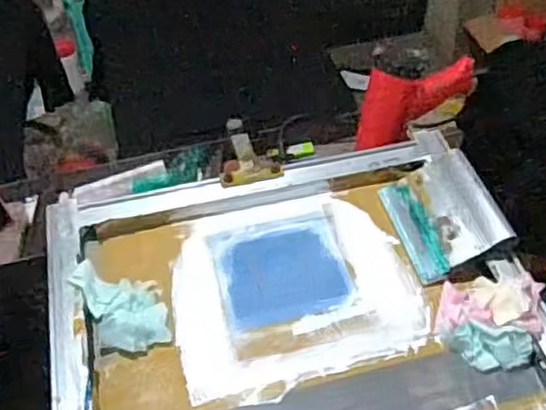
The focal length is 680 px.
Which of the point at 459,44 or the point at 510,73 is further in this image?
the point at 459,44

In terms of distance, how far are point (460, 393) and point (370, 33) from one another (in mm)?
2225

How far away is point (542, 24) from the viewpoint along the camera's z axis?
257.9 centimetres

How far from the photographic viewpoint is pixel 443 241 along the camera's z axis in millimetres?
814

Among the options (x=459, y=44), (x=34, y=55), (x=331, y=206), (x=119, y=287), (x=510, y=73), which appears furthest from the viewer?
(x=459, y=44)

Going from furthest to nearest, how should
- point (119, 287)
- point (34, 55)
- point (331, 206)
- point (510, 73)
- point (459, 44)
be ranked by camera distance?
point (459, 44) → point (510, 73) → point (34, 55) → point (331, 206) → point (119, 287)

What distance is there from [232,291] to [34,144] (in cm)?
90.5

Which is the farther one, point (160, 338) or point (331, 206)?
point (331, 206)

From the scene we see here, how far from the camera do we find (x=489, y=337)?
0.725 m

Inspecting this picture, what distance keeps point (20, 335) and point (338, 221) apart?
0.450 m

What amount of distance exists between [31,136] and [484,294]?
113.3cm

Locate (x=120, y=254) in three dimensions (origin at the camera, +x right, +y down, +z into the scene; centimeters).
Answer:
(-18.9, 6.1, 85.3)

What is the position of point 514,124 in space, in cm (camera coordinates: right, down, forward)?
(65.3, -21.7, 182.2)

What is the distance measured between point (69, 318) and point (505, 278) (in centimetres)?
48.9

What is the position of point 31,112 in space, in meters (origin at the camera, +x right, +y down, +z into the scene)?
(-0.530, -0.203, 1.522)

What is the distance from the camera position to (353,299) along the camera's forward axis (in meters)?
0.796

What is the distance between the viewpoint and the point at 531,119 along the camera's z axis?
1.793 m

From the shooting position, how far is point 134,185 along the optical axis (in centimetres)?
98.9

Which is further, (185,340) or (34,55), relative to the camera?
(34,55)

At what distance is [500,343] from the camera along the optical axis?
0.721 metres

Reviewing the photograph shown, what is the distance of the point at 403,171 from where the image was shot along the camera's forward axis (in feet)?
2.977

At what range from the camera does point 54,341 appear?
0.746 meters

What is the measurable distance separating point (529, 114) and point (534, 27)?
95.2cm
